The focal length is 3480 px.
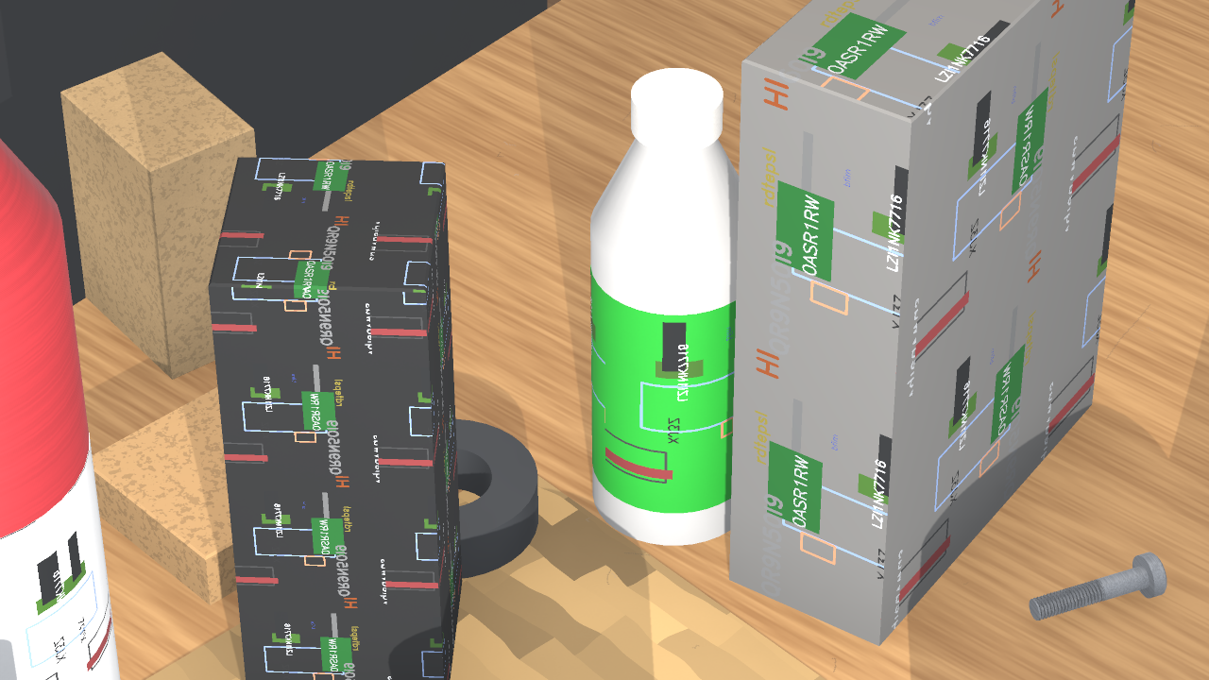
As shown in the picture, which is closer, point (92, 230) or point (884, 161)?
point (884, 161)

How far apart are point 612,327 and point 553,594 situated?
0.098 m

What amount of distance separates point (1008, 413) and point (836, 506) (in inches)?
3.40

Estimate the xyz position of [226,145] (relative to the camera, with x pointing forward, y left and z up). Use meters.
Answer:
(1.242, 0.135, 0.069)

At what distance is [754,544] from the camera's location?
3.871 ft

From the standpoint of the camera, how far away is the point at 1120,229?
1.355m

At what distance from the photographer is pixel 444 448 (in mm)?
1112

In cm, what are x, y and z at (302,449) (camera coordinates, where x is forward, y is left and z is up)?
(107.5, 9.3, -3.4)

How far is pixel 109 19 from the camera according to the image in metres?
1.645

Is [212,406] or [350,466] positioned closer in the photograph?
[350,466]

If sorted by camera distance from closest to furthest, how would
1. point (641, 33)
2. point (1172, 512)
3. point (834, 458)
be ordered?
point (834, 458), point (1172, 512), point (641, 33)

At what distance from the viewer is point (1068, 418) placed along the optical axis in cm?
125.4

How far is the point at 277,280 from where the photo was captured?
3.405 feet

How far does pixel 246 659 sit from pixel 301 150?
699 mm

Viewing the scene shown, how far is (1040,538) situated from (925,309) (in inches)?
5.86

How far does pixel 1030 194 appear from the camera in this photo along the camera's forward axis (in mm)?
1142

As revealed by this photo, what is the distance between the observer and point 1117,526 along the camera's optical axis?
1.219 m
